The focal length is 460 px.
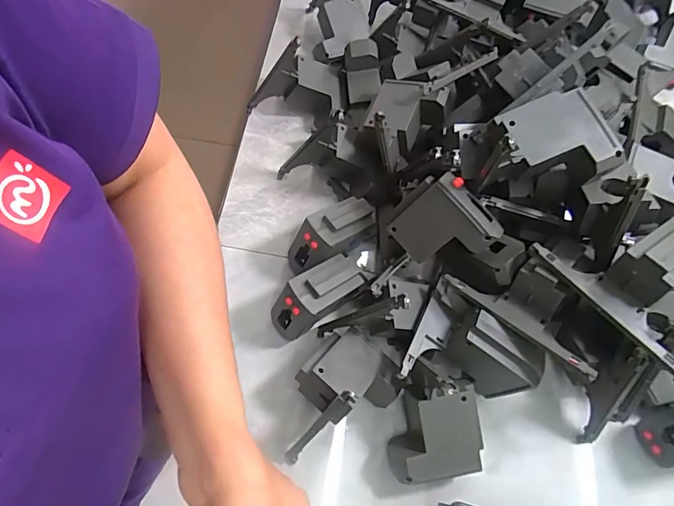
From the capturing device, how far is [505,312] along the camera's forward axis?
43.2cm

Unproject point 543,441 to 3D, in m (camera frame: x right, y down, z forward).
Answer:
(0.199, 0.182, 0.485)

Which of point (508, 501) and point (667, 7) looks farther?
point (667, 7)

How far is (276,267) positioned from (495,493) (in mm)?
304

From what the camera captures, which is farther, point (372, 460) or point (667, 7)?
point (667, 7)

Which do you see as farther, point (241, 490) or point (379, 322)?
point (379, 322)

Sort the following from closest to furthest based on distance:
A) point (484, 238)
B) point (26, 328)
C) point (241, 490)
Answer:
1. point (26, 328)
2. point (241, 490)
3. point (484, 238)

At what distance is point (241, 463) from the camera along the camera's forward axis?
0.274 m

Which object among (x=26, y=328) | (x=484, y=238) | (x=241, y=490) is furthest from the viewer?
(x=484, y=238)

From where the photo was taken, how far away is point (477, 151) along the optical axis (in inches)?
17.93

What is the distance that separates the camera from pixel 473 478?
0.462 meters

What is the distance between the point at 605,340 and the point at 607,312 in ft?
0.332

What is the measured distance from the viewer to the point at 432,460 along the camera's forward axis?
0.430 m

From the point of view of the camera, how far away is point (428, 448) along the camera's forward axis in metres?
0.432

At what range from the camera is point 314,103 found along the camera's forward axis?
0.582 meters

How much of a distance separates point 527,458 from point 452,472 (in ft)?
0.306

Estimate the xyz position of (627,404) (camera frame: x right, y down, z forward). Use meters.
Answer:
(0.253, 0.132, 0.445)

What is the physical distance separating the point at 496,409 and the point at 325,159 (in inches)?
12.38

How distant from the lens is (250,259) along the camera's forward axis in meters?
0.521

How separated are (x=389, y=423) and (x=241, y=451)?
229 mm

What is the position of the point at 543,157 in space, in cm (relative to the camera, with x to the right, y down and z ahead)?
(17.0, -8.1, 39.7)

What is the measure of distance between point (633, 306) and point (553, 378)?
0.137 metres

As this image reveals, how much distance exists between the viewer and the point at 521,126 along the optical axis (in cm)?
40.9
